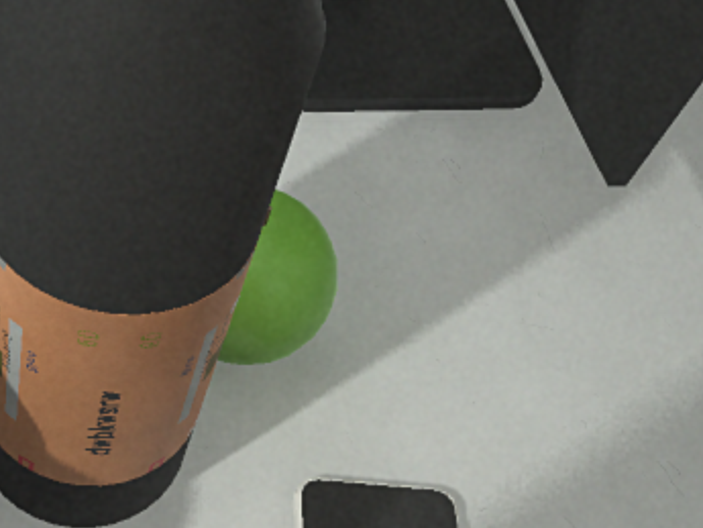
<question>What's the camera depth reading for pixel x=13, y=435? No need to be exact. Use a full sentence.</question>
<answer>The distance from the camera to pixel x=13, y=435 is 37 centimetres.</answer>
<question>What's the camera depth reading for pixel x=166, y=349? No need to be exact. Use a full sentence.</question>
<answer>The distance from the camera to pixel x=166, y=349 is 32 centimetres.</answer>
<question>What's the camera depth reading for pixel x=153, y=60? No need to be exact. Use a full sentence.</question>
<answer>The distance from the camera to pixel x=153, y=60 is 23 centimetres.</answer>
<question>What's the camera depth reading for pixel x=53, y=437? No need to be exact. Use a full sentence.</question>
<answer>The distance from the camera to pixel x=53, y=437 is 36 centimetres.</answer>
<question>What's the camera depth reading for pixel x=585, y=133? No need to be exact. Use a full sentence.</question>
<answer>The distance from the camera to pixel x=585, y=133 is 45 centimetres.</answer>
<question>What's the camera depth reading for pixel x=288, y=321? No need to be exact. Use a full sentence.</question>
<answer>The distance from the camera to pixel x=288, y=321 is 44 centimetres.</answer>
